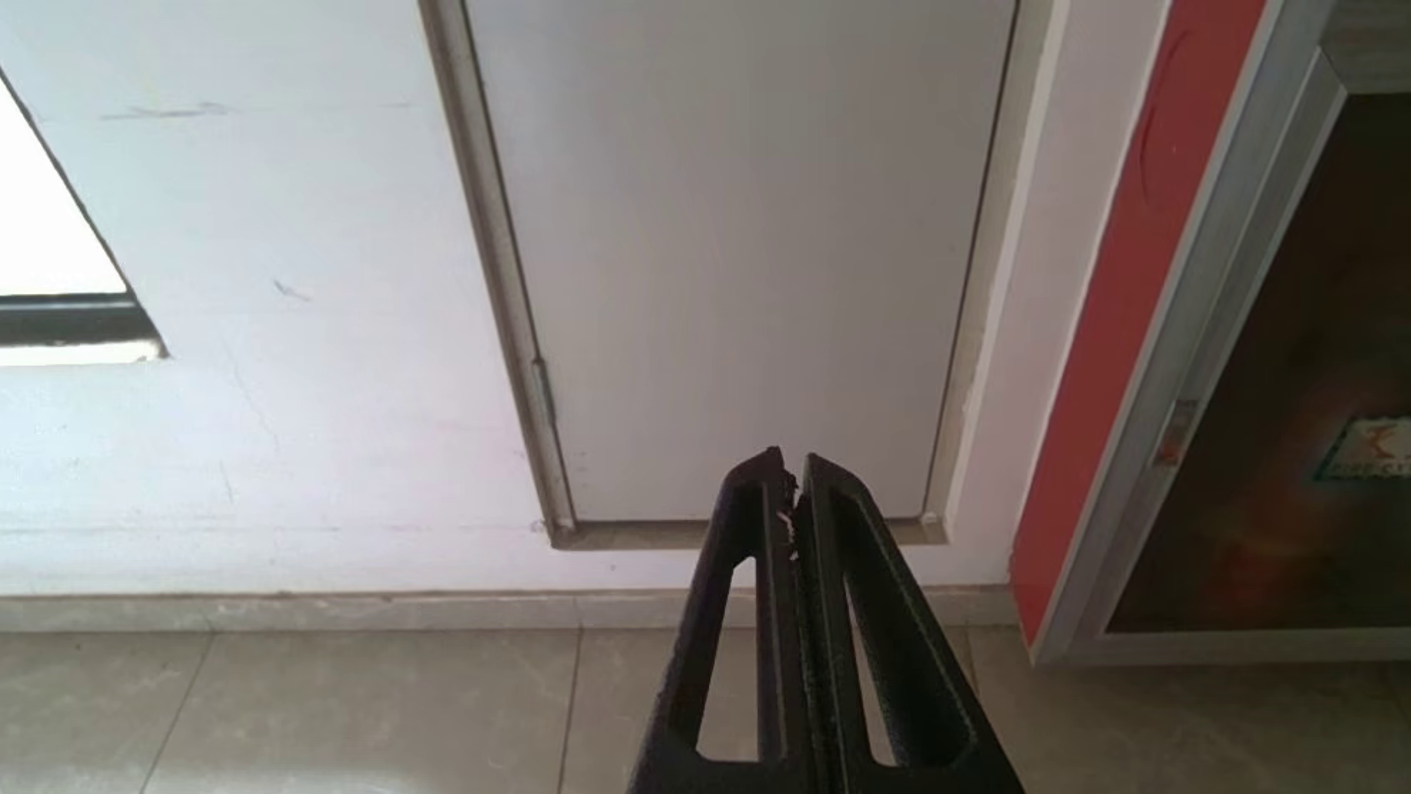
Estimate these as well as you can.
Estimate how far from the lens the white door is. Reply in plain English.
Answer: Maybe 100.9 cm.
